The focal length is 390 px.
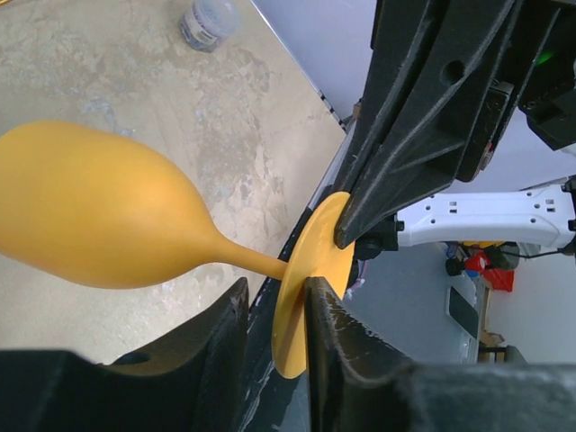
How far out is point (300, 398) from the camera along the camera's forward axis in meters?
0.498

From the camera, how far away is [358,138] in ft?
0.525

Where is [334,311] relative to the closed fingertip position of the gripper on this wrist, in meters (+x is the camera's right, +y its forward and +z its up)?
(0.014, -0.040, -0.001)

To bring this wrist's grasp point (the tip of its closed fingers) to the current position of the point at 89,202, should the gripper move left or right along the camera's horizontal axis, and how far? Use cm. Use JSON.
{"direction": "left", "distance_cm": 7.7}

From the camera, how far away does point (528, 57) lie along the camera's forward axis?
161 millimetres

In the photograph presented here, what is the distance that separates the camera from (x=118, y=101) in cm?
43.3

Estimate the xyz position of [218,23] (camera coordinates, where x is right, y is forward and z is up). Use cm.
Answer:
(-8.8, 49.6, 24.4)

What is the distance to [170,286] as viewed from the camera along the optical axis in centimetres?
42.5

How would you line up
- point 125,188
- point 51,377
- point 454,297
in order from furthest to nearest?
point 454,297, point 125,188, point 51,377

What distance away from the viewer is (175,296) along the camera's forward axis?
1.397ft

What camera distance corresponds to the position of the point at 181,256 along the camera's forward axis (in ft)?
0.545

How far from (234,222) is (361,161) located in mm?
359

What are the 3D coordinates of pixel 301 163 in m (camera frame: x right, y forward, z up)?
(0.022, 0.622, 0.084)

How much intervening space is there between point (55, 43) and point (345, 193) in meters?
0.395

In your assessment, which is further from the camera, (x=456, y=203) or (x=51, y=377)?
(x=456, y=203)

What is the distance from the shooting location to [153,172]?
16.7cm

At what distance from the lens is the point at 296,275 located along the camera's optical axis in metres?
0.138

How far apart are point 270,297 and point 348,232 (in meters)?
0.369

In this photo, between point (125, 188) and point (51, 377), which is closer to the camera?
point (51, 377)

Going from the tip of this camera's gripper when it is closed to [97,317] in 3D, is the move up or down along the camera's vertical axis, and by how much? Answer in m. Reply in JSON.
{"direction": "down", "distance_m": 0.069}

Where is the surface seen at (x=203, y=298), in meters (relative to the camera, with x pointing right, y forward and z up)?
(-0.096, 0.448, -0.095)

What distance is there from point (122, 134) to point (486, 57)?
0.380 meters

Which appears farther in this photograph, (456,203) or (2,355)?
(456,203)

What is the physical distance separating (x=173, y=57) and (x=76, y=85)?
0.444 ft

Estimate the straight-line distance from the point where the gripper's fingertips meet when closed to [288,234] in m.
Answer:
0.418

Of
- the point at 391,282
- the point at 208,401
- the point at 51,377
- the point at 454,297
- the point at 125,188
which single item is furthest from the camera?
the point at 454,297

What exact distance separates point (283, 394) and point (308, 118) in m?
0.432
